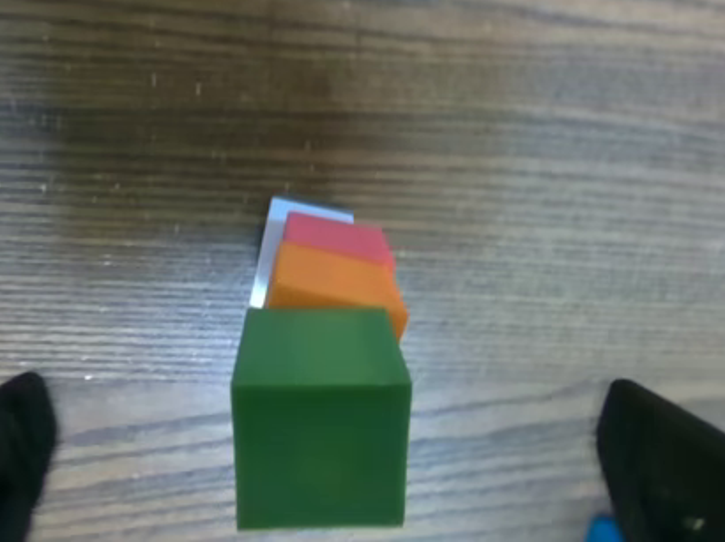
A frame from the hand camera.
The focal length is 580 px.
Input: Would the camera flash's light be weaker by the time it reached the green cube @ <320, 417> than at the red cube @ <336, 230>?
Output: No
Input: After turning the picture upside down, would the red cube @ <336, 230> end up nearer the top edge than the green cube @ <320, 417>?
Output: No
Input: If the photo is rotated 90 degrees clockwise, which ends up farther right: the green cube @ <320, 417> or the red cube @ <336, 230>?
Output: The red cube
